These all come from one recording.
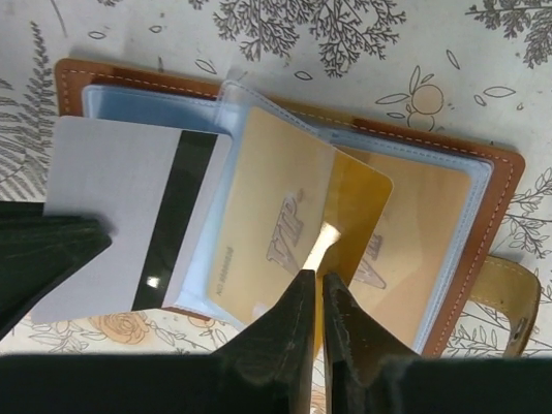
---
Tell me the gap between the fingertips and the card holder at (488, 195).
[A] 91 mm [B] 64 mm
B
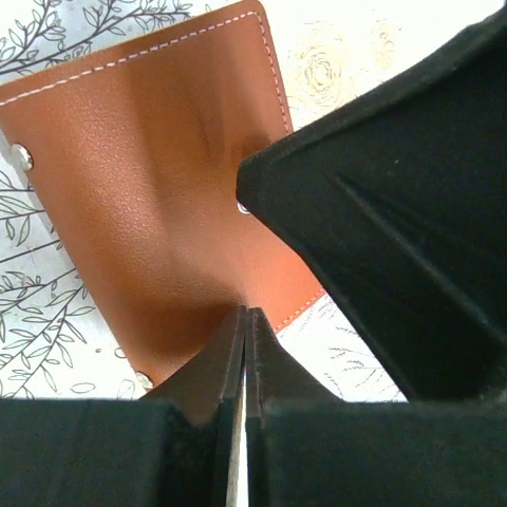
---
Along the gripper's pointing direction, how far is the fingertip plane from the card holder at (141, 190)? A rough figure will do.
8 mm
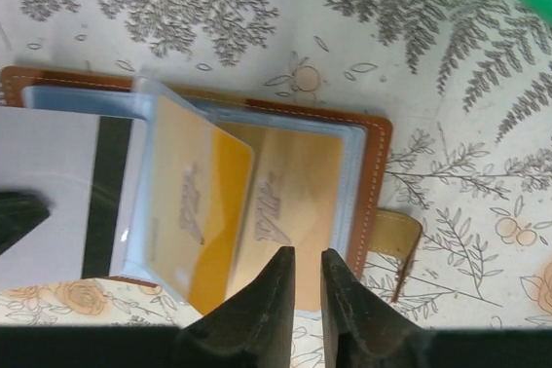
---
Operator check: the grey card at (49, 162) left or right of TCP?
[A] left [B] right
A
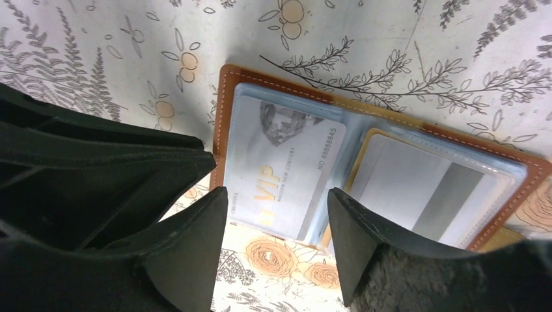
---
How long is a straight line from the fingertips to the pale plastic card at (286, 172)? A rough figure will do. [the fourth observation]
13 mm
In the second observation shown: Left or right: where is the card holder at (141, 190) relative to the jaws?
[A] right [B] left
B
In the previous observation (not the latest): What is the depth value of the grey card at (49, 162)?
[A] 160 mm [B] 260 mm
A
